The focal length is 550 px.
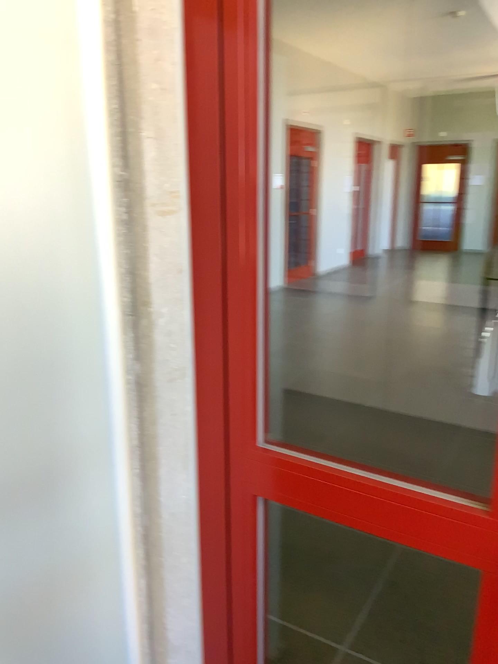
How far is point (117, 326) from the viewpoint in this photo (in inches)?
39.8

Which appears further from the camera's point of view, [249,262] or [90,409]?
[90,409]

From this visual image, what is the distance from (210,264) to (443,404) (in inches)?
135

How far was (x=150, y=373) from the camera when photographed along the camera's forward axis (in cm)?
102

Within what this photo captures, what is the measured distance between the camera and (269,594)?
2.18 meters

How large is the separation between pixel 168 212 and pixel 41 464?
1.60 ft

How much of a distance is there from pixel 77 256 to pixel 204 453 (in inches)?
17.6

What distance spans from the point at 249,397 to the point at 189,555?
1.29 feet

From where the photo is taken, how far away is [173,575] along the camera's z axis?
114 cm

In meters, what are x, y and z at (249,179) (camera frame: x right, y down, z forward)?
(0.00, -0.24, 0.89)

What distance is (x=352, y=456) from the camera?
11.0 feet

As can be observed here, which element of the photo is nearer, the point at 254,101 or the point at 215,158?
the point at 254,101

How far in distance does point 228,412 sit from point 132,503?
275 mm

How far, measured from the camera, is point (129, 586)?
3.81 ft

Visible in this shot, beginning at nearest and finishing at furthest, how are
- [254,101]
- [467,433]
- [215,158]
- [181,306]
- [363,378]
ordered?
1. [254,101]
2. [215,158]
3. [181,306]
4. [467,433]
5. [363,378]

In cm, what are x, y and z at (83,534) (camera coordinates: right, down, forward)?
(-32, 40, 106)

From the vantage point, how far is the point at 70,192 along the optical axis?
923mm

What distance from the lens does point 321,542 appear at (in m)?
2.49

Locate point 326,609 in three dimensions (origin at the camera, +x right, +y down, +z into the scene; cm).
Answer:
(30, 108, 210)

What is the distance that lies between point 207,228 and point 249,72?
257mm

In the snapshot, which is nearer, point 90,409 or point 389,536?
point 389,536

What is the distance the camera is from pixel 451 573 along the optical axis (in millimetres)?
2301

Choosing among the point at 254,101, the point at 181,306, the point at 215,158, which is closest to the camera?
the point at 254,101
